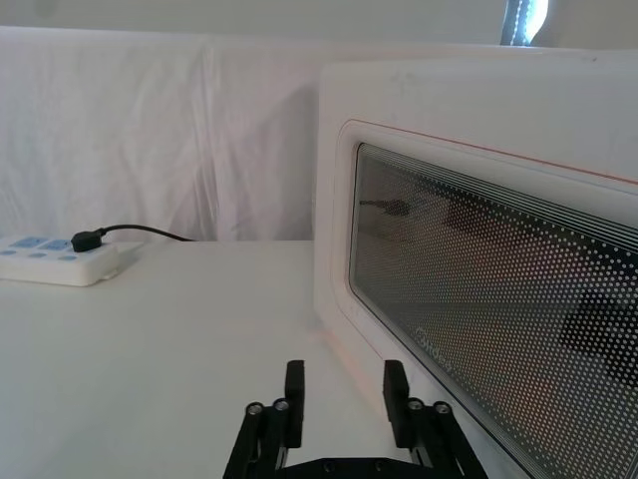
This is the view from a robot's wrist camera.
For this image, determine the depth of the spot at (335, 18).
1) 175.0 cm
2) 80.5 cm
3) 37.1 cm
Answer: 2
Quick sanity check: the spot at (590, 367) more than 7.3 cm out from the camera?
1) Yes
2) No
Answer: 1
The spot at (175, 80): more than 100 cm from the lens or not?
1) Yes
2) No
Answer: 2
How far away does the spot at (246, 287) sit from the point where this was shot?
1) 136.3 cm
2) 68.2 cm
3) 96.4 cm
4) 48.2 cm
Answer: 4
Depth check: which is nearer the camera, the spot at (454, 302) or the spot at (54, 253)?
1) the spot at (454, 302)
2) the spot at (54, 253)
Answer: 1
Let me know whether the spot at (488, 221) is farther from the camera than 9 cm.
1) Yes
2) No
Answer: 1
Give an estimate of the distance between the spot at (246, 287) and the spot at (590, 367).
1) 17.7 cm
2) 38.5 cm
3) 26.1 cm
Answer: 2
